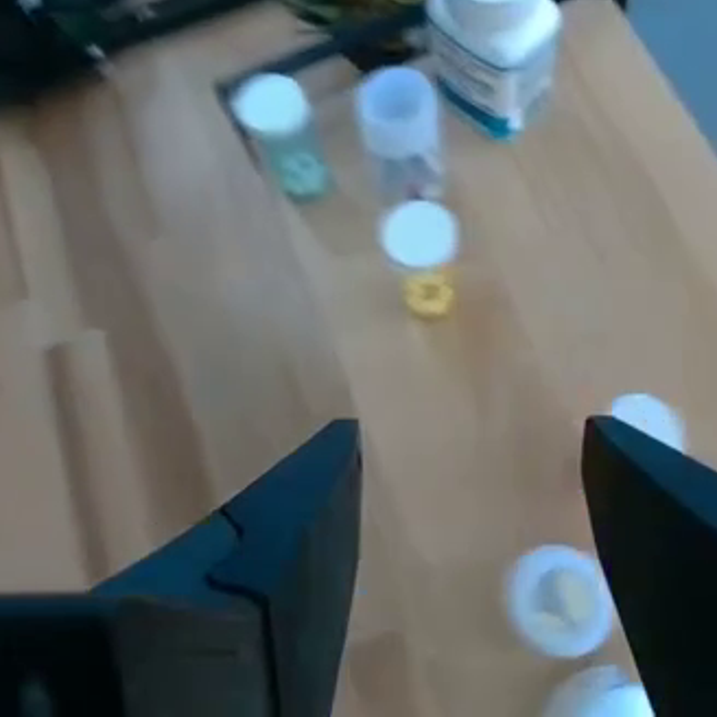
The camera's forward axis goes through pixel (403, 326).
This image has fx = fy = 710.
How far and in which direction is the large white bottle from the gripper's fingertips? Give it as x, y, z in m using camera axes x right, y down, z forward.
(0.018, -0.138, 0.156)
